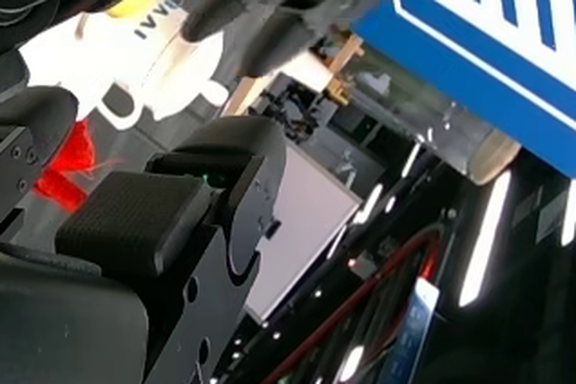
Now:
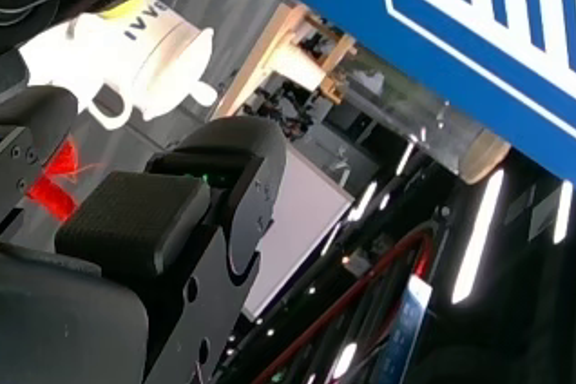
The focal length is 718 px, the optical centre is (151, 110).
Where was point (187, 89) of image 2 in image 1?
[198, 89]
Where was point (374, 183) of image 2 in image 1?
[379, 186]
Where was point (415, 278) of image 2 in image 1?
[422, 280]
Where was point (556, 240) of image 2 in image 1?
[565, 241]
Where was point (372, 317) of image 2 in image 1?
[379, 320]
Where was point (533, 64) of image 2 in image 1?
[543, 62]
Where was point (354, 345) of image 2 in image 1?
[360, 348]
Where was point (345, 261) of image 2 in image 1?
[351, 264]
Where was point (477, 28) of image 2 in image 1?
[486, 26]
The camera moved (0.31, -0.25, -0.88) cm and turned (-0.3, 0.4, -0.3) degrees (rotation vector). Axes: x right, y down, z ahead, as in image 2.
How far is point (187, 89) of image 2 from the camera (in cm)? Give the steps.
Match in image 1: (198, 89)
Lens distortion: small
With the camera's turn undone = (198, 89) rotated by (0.3, -0.4, 0.3) degrees = (193, 85)
Parallax in x = 193 - 187 = 6 px, too small to triangulate
Estimated depth ~ 58.1 cm
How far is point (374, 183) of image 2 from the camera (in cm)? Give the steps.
Match in image 1: (379, 186)
Lens distortion: small
With the camera's turn undone = (379, 186) rotated by (0.3, -0.4, 0.3) degrees = (373, 183)
Parallax in x = 373 - 374 = -1 px, too small to triangulate
Estimated depth ~ 641.9 cm
